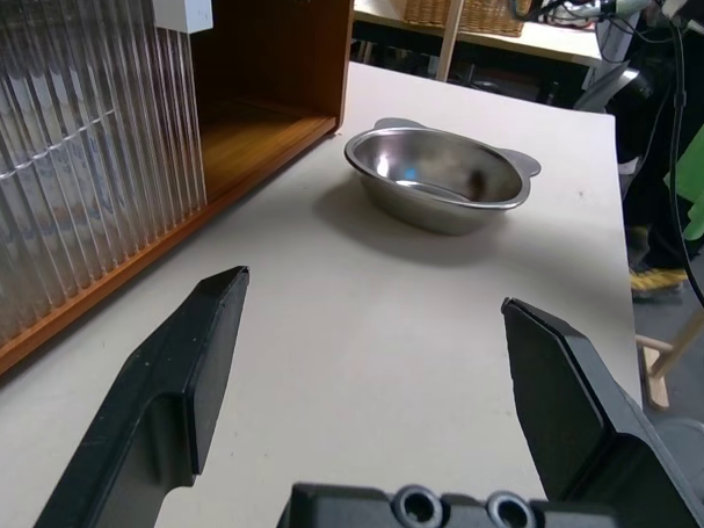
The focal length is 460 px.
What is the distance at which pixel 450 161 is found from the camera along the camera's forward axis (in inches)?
16.13

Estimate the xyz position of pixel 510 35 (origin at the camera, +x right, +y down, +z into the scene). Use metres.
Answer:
(0.390, -0.563, 1.114)

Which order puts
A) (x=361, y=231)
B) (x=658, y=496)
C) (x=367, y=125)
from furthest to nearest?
1. (x=367, y=125)
2. (x=361, y=231)
3. (x=658, y=496)

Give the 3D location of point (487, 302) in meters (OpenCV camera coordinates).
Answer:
(0.089, 0.025, 0.300)

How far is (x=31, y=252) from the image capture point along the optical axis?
0.207 meters

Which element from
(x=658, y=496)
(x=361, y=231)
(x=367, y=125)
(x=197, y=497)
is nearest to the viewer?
(x=658, y=496)

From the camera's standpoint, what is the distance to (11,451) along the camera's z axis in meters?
0.192

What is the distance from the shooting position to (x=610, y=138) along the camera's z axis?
0.580m

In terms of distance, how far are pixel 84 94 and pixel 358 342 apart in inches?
7.23

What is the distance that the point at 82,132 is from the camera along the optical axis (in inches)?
8.22

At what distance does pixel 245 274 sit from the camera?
10.9 cm

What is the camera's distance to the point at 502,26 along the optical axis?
110.3 centimetres

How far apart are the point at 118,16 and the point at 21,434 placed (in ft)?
0.632

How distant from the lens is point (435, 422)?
22.4 cm

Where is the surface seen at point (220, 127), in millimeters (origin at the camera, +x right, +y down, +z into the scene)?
(-122, -128, 423)

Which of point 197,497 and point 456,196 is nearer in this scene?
point 197,497

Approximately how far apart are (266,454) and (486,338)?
14.4 centimetres

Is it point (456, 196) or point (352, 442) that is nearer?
point (352, 442)

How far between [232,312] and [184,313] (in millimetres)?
15

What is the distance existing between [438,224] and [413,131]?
0.108m

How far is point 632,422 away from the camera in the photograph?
0.234ft

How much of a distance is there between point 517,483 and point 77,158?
25.1cm

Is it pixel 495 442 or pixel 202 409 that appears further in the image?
pixel 495 442
